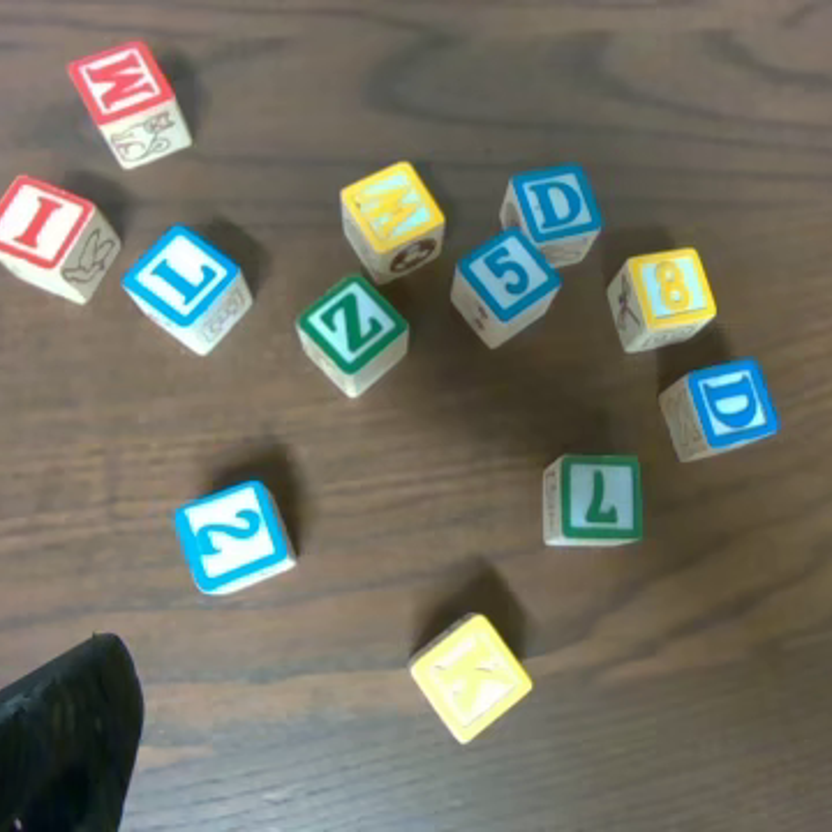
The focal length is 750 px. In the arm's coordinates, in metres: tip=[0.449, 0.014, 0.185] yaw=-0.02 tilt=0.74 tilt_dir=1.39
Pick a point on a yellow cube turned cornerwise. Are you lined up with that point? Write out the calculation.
Yellow cube turned cornerwise: pixel (470, 673)
Where the gripper would land if lowered straight down: (429, 662)
Offset right in the picture ≈ 0.013 m
Offset up in the picture ≈ -0.004 m
Picture right, in the arm's axes = (cos(yaw), sin(yaw)) = (cos(-0.02), sin(-0.02)) = (1.000, -0.020)
Picture up, in the arm's axes = (-sin(yaw), cos(yaw)) = (0.020, 1.000)
Move = offset right * picture right + offset up * picture up = 0.013 * (1.000, -0.020) + (-0.004) * (0.020, 1.000) = (0.013, -0.004) m
New position = tip + move = (0.449, 0.014) + (0.013, -0.004) = (0.462, 0.010) m
Distance to move = sqrt(0.013^2 + (-0.004)^2) = 0.014 m
Lined up (within 0.02 m)? 0.014 < 0.02, so yes
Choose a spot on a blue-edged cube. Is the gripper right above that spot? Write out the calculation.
Blue-edged cube: pixel (227, 523)
Where the gripper would land if lowered straight down: (429, 662)
Offset right in the picture ≈ -0.069 m
Offset up in the picture ≈ 0.043 m
Picture right, in the arm's axes = (cos(yaw), sin(yaw)) = (cos(-0.02), sin(-0.02)) = (1.000, -0.020)
Picture up, in the arm's axes = (-sin(yaw), cos(yaw)) = (0.020, 1.000)
Move = offset right * picture right + offset up * picture up = -0.069 * (1.000, -0.020) + 0.043 * (0.020, 1.000) = (-0.068, 0.044) m
New position = tip + move = (0.449, 0.014) + (-0.068, 0.044) = (0.381, 0.058) m
Distance to move = sqrt((-0.068)^2 + 0.044^2) = 0.081 m
Lined up (within 0.02 m)? 0.081 >= 0.02, so no
